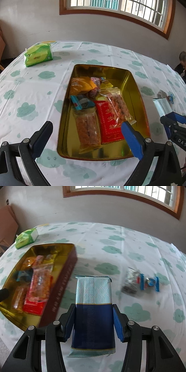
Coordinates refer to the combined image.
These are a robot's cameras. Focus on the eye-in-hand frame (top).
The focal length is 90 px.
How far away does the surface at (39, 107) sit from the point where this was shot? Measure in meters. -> 0.201 m or so.
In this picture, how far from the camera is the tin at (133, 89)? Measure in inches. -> Approximately 9.1 in.
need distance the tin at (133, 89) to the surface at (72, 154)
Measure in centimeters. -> ~22.4 cm
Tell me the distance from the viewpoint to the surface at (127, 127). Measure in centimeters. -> Roughly 9.5 cm.
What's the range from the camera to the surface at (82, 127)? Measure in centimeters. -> Roughly 16.7 cm.
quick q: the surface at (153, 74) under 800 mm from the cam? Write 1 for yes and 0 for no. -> 1
